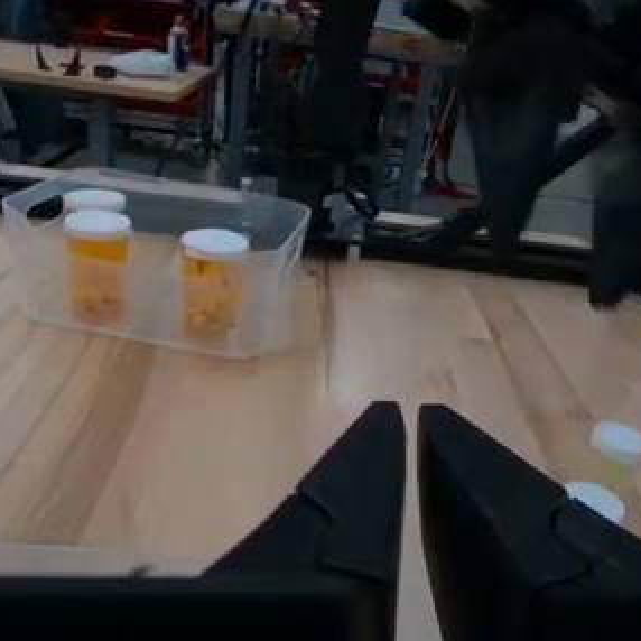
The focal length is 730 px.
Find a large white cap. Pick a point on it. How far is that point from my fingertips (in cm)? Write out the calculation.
Where the fingertips would meet: at (422, 446), depth ≈ 11.0 cm
Large white cap: at (211, 243), depth ≈ 50.5 cm
Forward = object depth − fingertip depth = 50.5 − 11.0 = 39.5 cm
Right of the fingertips ≈ -11.0 cm
Down from the fingertips ≈ -7.2 cm
Straight-line distance = √(forward² + right² + down²) = √(39.5² + (-11.0)² + (-7.2)²) = 41.6 cm
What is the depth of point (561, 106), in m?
0.264
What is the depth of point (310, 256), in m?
0.740
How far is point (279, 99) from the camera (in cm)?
68.0
